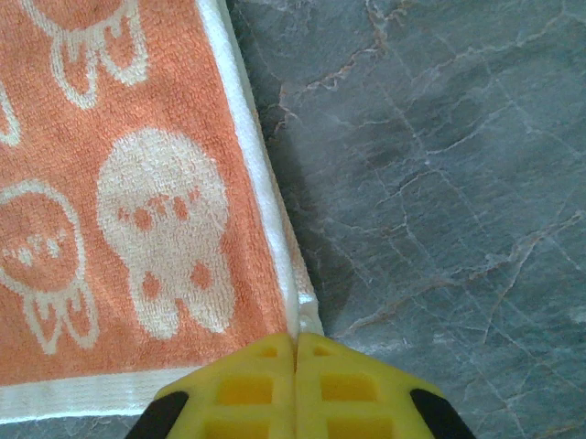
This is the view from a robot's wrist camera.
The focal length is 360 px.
<question>I want to know how far pixel [48, 391] is from the camera. (Unit: cm)</question>
<answer>14.5</answer>
<question>what is distance of pixel [239, 71] to the camera
(Unit: cm)</question>
<answer>9.7</answer>
<question>Taking 20 cm as the threshold, is pixel [393, 324] beyond it from the camera? True or false?</question>
<answer>false</answer>
<question>How far does the camera sit from pixel [11, 307]? (Unit: cm)</question>
<answer>14.3</answer>
<question>Answer this for the image: pixel [440, 219] closer to the camera than pixel [73, 189]? True or false?</question>
<answer>true</answer>
<question>what is distance of pixel [35, 307] to the camera
(Unit: cm)</question>
<answer>14.0</answer>
<question>Give me the direct distance from pixel [35, 307] to pixel [440, 219]. (Unit: cm)</question>
<answer>15.2</answer>
<question>Please give distance of pixel [11, 307] from pixel [239, 71]. (Unit: cm)</question>
<answer>13.3</answer>
